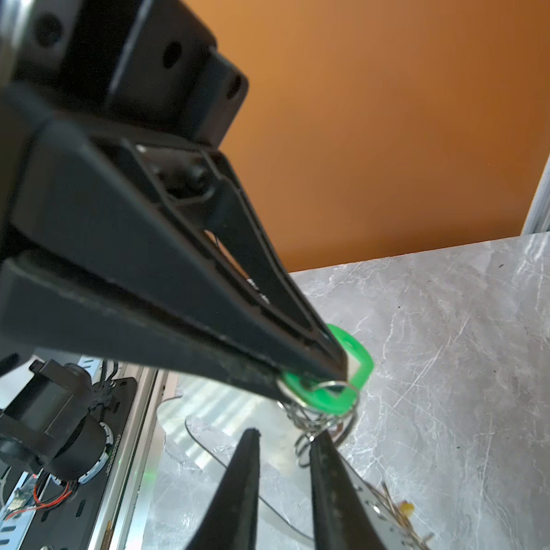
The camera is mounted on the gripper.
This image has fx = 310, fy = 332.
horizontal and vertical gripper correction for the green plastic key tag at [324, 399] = right 1.1 cm / up 2.5 cm
